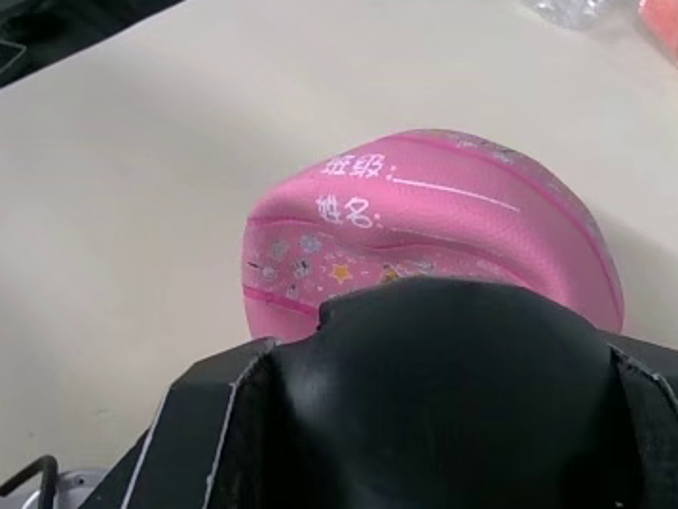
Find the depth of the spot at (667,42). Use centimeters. 55.9 centimetres
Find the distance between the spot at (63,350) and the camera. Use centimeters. 47.1 centimetres
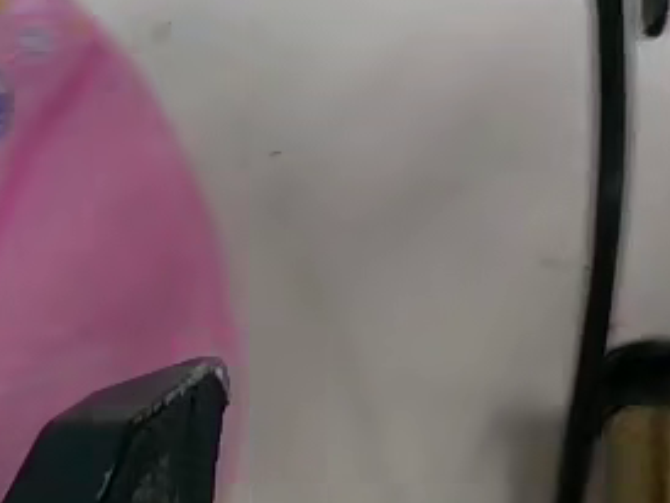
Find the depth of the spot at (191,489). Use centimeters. 8.9 centimetres
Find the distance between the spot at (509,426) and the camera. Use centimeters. 27.5 centimetres
